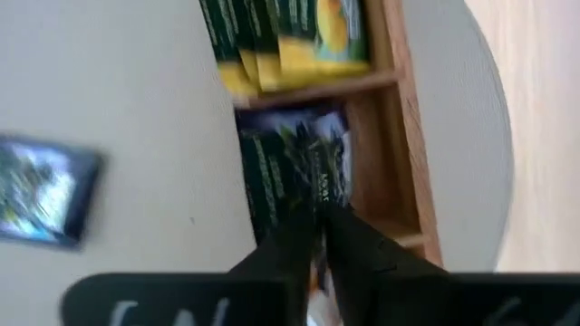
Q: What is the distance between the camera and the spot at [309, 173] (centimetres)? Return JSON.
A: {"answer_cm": 11.3}
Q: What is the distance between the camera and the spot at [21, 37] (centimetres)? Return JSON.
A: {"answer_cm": 17.5}
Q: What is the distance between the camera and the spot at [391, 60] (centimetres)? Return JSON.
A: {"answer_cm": 13.2}
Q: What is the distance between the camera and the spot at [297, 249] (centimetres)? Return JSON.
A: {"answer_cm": 6.9}
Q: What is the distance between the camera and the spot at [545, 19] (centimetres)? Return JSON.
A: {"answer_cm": 17.5}
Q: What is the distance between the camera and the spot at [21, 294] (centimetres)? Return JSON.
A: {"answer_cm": 18.6}
